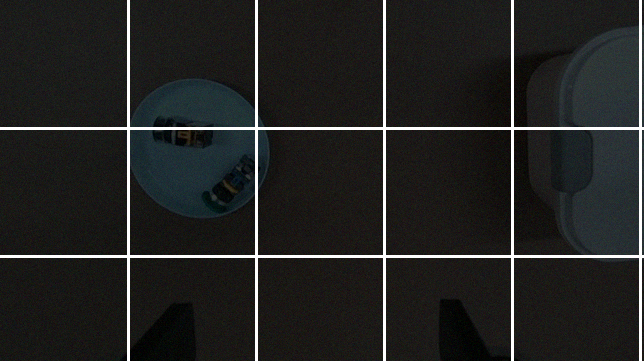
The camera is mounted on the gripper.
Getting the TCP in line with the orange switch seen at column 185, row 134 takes 19.0 centimeters to the left and 5.4 centimeters up.
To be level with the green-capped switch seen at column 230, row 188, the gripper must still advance 36.3 centimeters.
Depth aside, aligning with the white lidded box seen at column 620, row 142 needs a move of 27.8 centimeters to the right and 5.1 centimeters up.
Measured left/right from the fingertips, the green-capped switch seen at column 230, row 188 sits 13.7 centimeters to the left.
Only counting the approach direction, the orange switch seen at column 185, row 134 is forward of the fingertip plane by 35.7 centimeters.
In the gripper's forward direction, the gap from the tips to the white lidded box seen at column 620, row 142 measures 24.2 centimeters.
